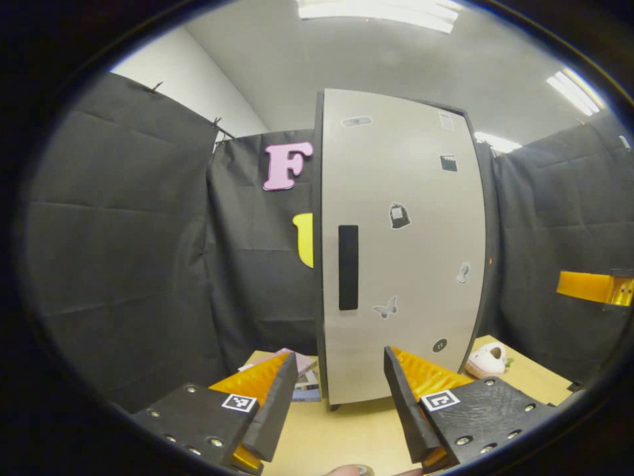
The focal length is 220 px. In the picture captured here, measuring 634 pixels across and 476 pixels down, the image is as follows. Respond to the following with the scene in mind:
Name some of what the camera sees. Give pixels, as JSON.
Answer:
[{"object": "black handle", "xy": [347, 268]}, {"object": "tall cabinet", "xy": [401, 251]}, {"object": "pink plush slipper", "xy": [486, 360]}, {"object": "table", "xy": [335, 436]}]

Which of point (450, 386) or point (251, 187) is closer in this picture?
point (450, 386)

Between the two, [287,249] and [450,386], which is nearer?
[450,386]

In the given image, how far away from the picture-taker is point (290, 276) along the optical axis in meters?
0.858

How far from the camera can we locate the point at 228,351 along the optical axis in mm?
905

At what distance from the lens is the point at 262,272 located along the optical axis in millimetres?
859

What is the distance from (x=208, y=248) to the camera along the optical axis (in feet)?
3.081

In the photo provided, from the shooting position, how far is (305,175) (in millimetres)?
886

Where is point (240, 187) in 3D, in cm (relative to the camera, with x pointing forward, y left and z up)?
(89.6, 35.4, 26.1)

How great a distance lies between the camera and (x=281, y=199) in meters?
0.879

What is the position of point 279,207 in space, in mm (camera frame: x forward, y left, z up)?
(877, 162, 147)

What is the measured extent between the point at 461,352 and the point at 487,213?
0.999 feet

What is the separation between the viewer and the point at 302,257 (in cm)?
86.3

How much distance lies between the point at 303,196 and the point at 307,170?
0.138 meters

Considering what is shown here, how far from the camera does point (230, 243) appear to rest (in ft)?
2.861

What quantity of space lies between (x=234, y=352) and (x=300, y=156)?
1.162 meters

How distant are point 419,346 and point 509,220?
34.42 inches

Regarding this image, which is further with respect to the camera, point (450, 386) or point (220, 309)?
point (220, 309)
